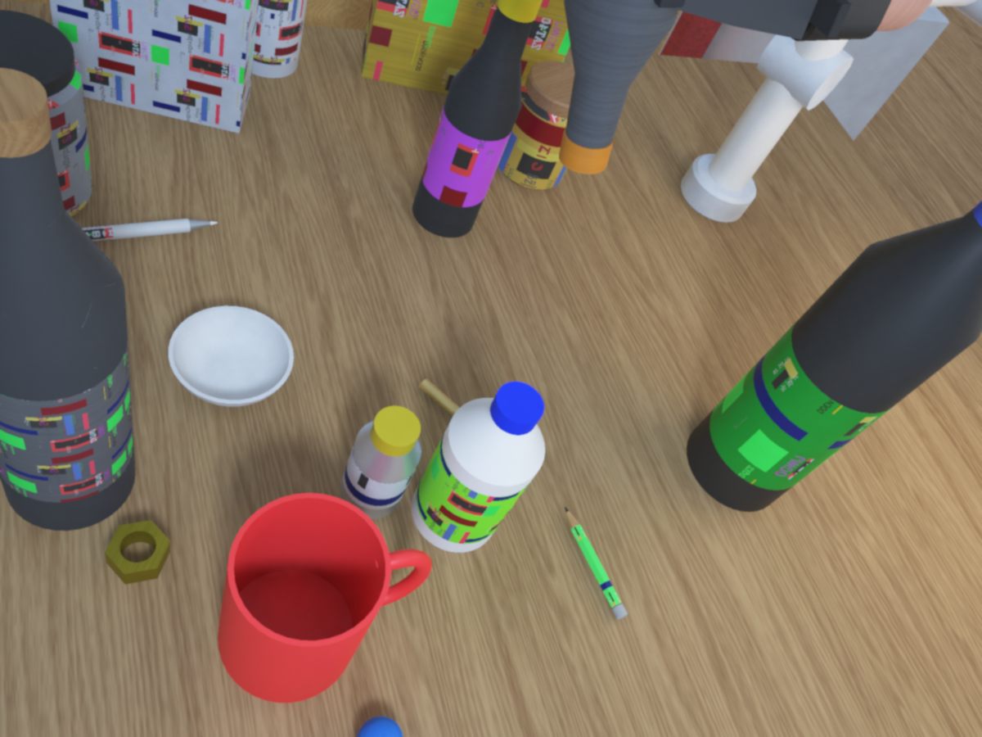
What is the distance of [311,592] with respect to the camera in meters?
0.539

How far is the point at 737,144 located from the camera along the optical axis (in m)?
0.852

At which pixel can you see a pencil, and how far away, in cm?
(596, 567), 60.8 cm

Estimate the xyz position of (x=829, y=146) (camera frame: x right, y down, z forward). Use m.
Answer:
(0.435, -0.286, 1.075)

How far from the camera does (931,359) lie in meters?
0.522

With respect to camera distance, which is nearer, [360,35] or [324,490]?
[324,490]

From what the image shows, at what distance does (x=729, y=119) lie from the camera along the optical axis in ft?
3.405

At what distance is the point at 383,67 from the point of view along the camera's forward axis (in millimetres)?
858

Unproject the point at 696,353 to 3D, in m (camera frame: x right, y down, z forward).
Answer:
(0.192, -0.014, 0.781)

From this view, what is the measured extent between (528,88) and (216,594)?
515 mm

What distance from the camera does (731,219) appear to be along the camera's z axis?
0.906 m

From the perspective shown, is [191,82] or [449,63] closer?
[191,82]

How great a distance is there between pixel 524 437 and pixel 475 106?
0.293 meters

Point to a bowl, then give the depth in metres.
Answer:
(231,355), 0.622 metres

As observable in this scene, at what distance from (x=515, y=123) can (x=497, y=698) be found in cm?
51.6

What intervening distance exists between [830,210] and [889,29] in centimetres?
53.4

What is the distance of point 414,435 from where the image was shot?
529 mm

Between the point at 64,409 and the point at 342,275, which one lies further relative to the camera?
the point at 342,275

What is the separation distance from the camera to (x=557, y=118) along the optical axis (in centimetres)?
77.3
